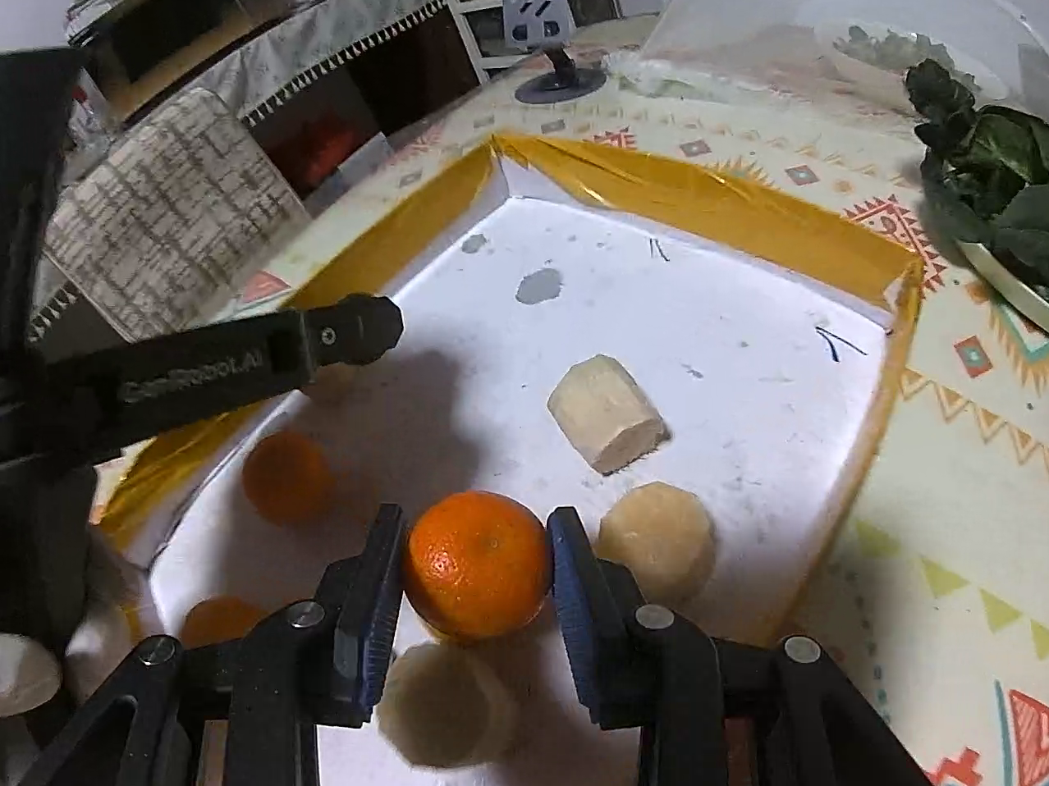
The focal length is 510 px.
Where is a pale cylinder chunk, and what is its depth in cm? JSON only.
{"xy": [600, 405], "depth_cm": 15.4}
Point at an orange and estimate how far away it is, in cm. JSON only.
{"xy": [477, 565], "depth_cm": 10.2}
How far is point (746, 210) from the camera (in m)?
0.177
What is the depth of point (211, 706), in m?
0.061
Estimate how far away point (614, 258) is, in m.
0.224
